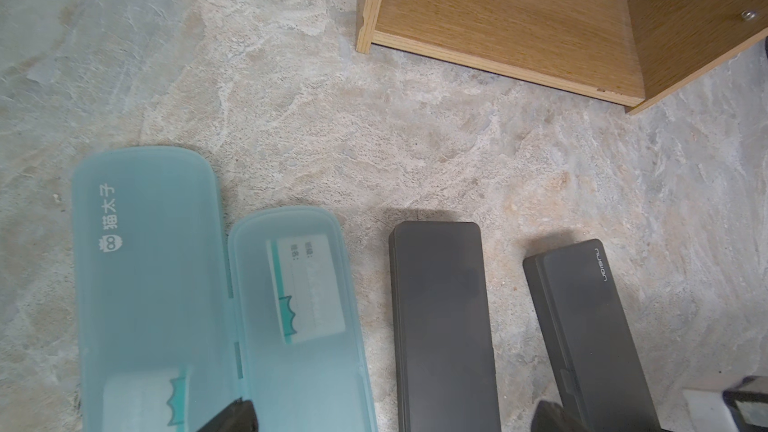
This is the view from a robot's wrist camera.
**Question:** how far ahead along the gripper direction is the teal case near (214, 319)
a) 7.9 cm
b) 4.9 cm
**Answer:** a) 7.9 cm

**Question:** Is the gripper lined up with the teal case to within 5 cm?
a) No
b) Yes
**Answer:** a) No

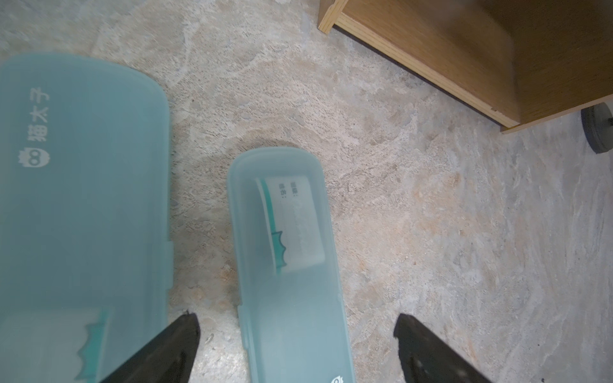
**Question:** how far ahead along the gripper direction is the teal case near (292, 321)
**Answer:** 3.2 cm

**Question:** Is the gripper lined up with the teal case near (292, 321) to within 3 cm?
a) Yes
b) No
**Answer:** b) No

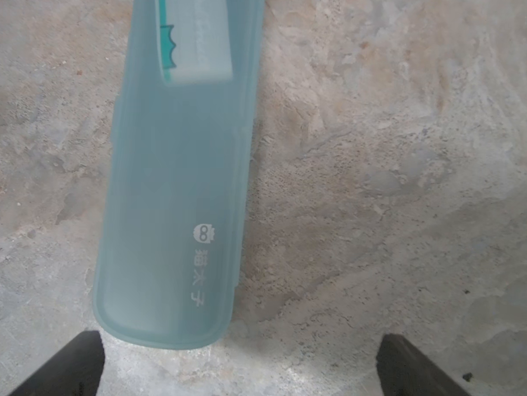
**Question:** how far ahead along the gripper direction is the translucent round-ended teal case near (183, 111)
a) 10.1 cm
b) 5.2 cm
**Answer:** a) 10.1 cm

